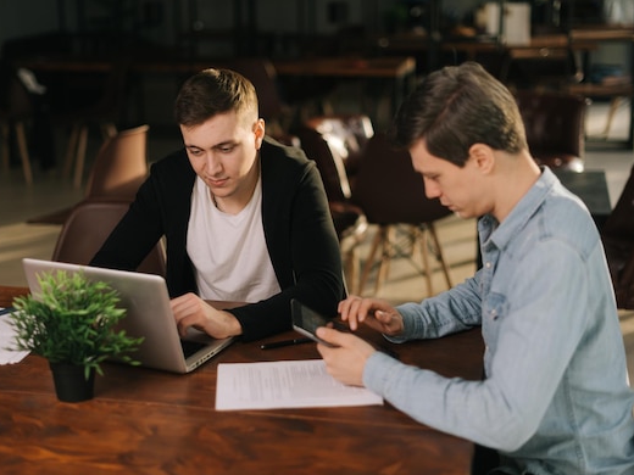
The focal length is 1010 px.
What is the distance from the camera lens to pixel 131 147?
5210 mm

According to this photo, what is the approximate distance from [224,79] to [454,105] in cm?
100

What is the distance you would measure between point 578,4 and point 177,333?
37.6 feet

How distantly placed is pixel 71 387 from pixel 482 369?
2.75ft

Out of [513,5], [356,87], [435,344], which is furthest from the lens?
[356,87]

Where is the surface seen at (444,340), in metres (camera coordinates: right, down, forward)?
(0.29, 0.23, 2.29)

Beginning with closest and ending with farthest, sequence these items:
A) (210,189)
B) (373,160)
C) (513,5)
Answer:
(210,189)
(373,160)
(513,5)

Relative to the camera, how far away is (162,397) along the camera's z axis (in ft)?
6.59

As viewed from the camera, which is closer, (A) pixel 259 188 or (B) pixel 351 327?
(B) pixel 351 327

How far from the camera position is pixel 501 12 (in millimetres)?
9697

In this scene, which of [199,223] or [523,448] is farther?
[199,223]

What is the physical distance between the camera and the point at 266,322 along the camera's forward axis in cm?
235

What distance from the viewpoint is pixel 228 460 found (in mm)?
1739

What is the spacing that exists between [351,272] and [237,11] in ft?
24.9

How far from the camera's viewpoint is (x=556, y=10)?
10.6m

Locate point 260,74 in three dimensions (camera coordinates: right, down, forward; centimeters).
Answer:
(-46, -132, 817)

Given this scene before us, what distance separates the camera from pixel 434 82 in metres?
1.81

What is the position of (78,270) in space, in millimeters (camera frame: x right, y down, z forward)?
(-479, 67, 2021)

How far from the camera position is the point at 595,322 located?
1838mm

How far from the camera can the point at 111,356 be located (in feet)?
6.83

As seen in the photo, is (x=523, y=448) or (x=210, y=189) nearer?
(x=523, y=448)

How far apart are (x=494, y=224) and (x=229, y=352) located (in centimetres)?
67

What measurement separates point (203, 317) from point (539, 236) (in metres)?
0.85
